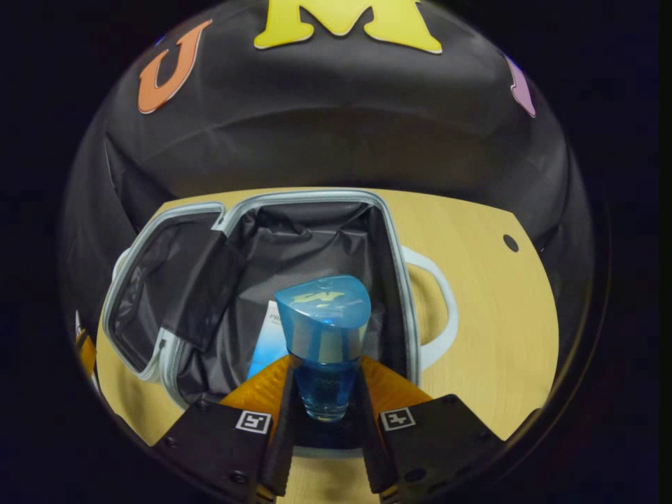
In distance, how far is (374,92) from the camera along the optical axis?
0.315 metres

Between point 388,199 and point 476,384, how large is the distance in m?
0.414

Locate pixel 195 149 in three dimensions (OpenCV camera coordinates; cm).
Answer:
(-35.5, -30.3, 42.4)

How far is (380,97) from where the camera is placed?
32.4cm

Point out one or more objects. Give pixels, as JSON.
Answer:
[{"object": "blue-capped clear bottle", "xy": [323, 343]}]

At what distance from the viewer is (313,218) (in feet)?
1.179

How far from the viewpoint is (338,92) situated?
325 mm

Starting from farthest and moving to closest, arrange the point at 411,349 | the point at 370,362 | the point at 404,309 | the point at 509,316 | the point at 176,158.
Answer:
the point at 176,158 → the point at 509,316 → the point at 404,309 → the point at 411,349 → the point at 370,362

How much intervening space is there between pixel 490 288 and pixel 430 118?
37.9 centimetres

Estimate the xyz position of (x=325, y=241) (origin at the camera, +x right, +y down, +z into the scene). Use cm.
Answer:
(-1.6, -2.0, 35.6)

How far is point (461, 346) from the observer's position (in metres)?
0.231

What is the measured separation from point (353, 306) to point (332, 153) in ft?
1.497

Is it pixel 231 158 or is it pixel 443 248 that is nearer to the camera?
pixel 443 248

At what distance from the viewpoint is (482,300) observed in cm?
27.2

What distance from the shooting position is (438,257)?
331 mm

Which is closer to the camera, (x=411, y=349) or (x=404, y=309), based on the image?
(x=411, y=349)

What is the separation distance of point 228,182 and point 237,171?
0.167 ft

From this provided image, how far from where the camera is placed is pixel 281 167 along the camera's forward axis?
48.7 cm
